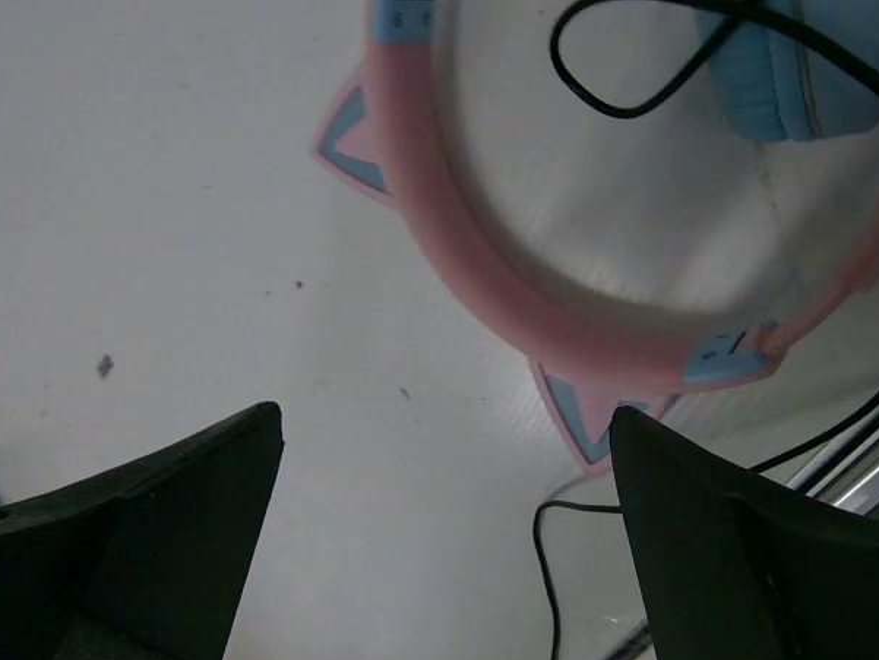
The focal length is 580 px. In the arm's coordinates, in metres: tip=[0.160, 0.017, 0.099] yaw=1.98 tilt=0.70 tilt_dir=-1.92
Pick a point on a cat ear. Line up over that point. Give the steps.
Cat ear: at (344, 144)
Where the gripper would land: (553, 331)
Offset right in the picture ≈ -0.093 m
Offset up in the picture ≈ 0.060 m
Picture right, in the arm's axes = (cos(yaw), sin(yaw)) = (cos(1.98), sin(1.98)) = (-0.398, 0.917)
Picture up, in the arm's axes = (-sin(yaw), cos(yaw)) = (-0.917, -0.398)
Move = offset right × picture right + offset up × picture up = -0.093 × (-0.398, 0.917) + 0.060 × (-0.917, -0.398) = (-0.018, -0.109) m
Goal = tip + move = (0.160, 0.017) + (-0.018, -0.109) = (0.142, -0.092) m
Length of the move = √((-0.018)² + (-0.109)²) = 0.110 m
Lined up to begin with (within 0.02 m)? 0.110 ≥ 0.02, so no
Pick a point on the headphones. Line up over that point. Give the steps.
Headphones: at (380, 138)
Where the gripper would land: (553, 331)
Offset right in the picture ≈ -0.072 m
Offset up in the picture ≈ 0.063 m
Picture right, in the arm's axes = (cos(yaw), sin(yaw)) = (cos(1.98), sin(1.98)) = (-0.398, 0.917)
Picture up, in the arm's axes = (-sin(yaw), cos(yaw)) = (-0.917, -0.398)
Move = offset right × picture right + offset up × picture up = -0.072 × (-0.398, 0.917) + 0.063 × (-0.917, -0.398) = (-0.029, -0.091) m
Goal = tip + move = (0.160, 0.017) + (-0.029, -0.091) = (0.131, -0.074) m
Length of the move = √((-0.029)² + (-0.091)²) = 0.096 m
Lined up to begin with (within 0.02 m)? 0.096 ≥ 0.02, so no
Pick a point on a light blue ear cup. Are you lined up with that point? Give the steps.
Light blue ear cup: at (780, 92)
Where the gripper would land: (553, 331)
Offset right in the picture ≈ 0.060 m
Offset up in the picture ≈ 0.079 m
Picture right, in the arm's axes = (cos(yaw), sin(yaw)) = (cos(1.98), sin(1.98)) = (-0.398, 0.917)
Picture up, in the arm's axes = (-sin(yaw), cos(yaw)) = (-0.917, -0.398)
Move = offset right × picture right + offset up × picture up = 0.060 × (-0.398, 0.917) + 0.079 × (-0.917, -0.398) = (-0.096, 0.024) m
Goal = tip + move = (0.160, 0.017) + (-0.096, 0.024) = (0.064, 0.041) m
Length of the move = √((-0.096)² + 0.024²) = 0.099 m
Lined up (within 0.02 m)? 0.099 ≥ 0.02, so no
